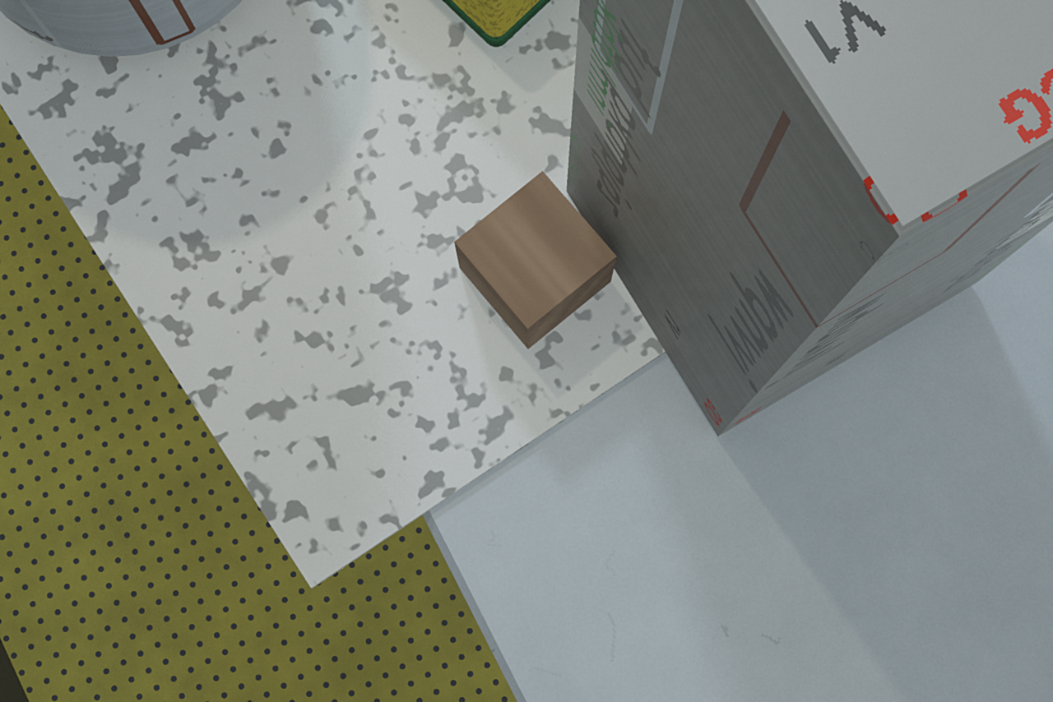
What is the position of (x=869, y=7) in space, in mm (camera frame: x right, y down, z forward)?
(43, -43, 199)

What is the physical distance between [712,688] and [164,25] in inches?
8.12

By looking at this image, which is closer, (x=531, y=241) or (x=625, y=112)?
(x=625, y=112)

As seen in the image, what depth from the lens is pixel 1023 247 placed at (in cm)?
39.8

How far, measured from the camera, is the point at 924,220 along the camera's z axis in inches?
7.67

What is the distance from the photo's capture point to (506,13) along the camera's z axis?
1.269ft

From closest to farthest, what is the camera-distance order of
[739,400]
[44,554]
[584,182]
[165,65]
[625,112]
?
1. [625,112]
2. [739,400]
3. [584,182]
4. [165,65]
5. [44,554]

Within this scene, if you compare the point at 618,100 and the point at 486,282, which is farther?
the point at 486,282

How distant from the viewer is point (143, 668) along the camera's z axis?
1183 millimetres

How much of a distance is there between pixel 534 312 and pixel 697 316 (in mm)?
48

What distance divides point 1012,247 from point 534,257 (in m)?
0.10

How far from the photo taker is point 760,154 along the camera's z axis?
0.23 metres

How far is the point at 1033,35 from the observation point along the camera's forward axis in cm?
19.8

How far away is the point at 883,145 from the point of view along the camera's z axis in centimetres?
19.6

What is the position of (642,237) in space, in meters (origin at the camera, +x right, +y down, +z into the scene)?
(0.025, -0.024, 0.340)

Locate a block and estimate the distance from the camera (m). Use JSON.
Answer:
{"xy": [535, 260], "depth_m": 0.368}

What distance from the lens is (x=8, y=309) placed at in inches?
48.50

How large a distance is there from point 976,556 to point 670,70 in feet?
0.61
